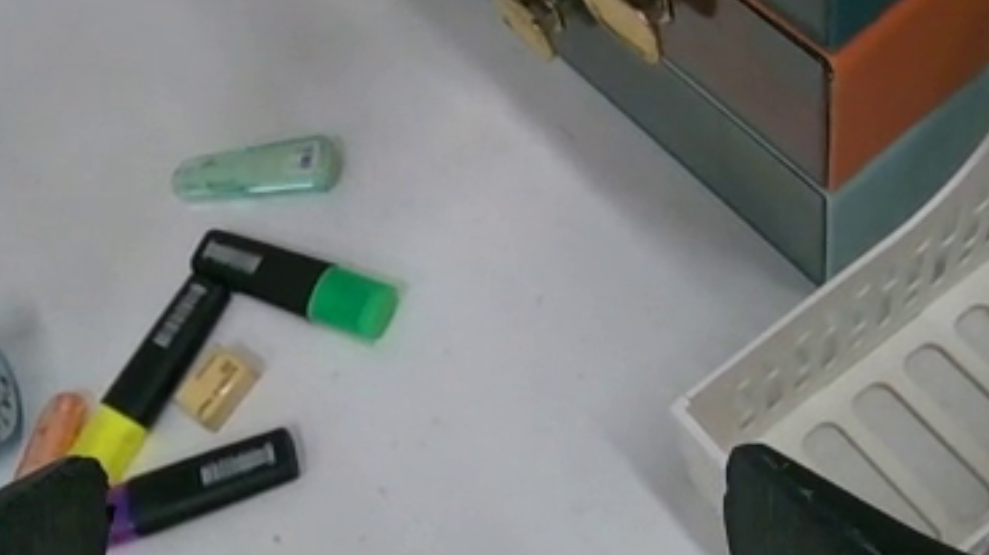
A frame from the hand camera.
After trading the spots of the green marker @ (342, 299) and the brass handle @ (629, 1), which way would the green marker @ (342, 299) have moved in the picture, right or left?

Right

Tapping the green highlighter @ (288, 166) on its right edge sends it which way, toward the centre or away from the centre of the image?

Away from the centre

A person facing the same way as the camera: which side of the brass handle @ (629, 1) is the green highlighter @ (288, 166) on for them, right or left?

Left

For which would a laser rangefinder at the camera measure a longer light flight time: the brass handle @ (629, 1) or the green highlighter @ (288, 166)?

The green highlighter

Someone ordered these by distance from the lens, farthest first: the brass handle @ (629, 1), then the green highlighter @ (288, 166). Is that correct or wrong?

Wrong

